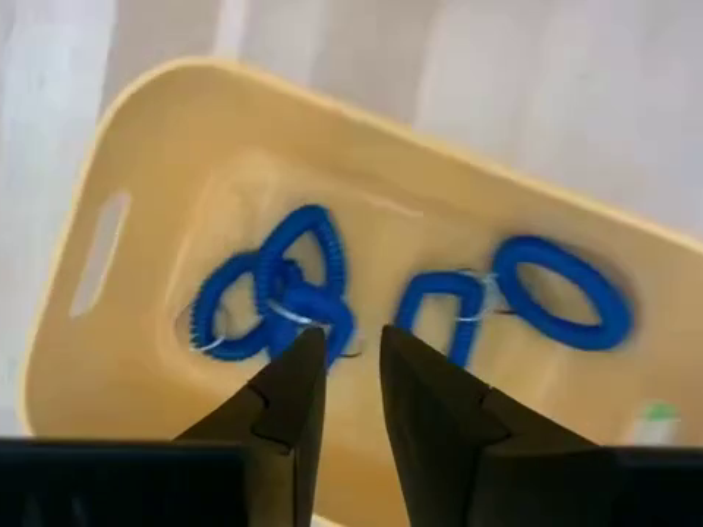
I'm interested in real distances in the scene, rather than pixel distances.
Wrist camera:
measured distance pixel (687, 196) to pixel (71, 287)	25.8 cm
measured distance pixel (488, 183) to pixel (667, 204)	12.2 cm
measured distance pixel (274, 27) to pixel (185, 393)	16.9 cm
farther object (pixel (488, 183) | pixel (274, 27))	Pixel (274, 27)
